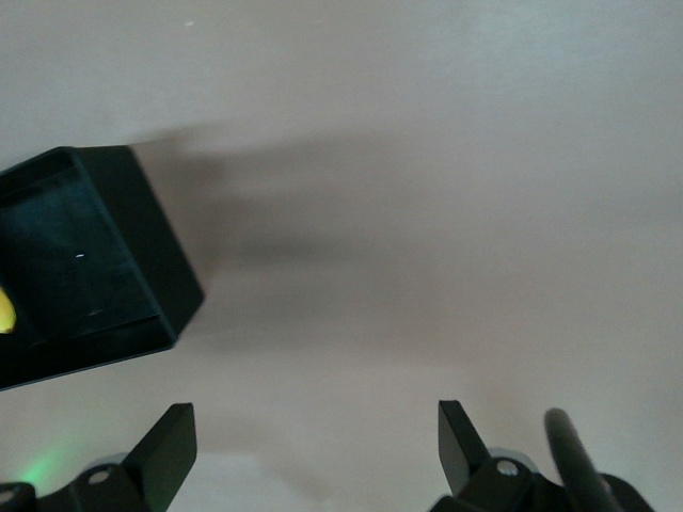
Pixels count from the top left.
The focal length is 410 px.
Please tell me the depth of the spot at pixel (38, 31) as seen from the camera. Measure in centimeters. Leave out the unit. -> 46.1
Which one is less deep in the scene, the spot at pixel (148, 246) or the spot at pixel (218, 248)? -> spot at pixel (148, 246)
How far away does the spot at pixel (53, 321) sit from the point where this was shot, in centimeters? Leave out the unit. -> 57.7
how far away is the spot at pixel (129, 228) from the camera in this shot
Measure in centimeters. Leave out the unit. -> 43.2
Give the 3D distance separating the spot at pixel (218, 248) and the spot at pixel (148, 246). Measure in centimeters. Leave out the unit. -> 9.1
